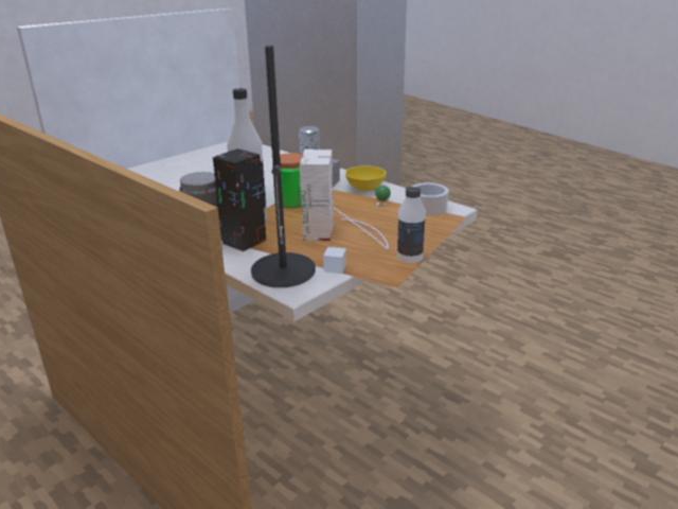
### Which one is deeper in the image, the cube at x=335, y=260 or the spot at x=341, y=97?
spot at x=341, y=97

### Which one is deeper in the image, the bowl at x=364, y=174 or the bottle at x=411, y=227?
bowl

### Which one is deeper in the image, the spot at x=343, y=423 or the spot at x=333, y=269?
spot at x=343, y=423

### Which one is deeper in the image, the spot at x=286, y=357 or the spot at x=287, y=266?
spot at x=286, y=357

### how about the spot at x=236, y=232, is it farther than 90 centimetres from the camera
Yes.

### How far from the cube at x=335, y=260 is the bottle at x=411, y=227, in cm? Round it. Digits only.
16

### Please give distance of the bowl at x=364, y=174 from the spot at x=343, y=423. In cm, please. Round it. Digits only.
70

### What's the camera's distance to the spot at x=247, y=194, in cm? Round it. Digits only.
123

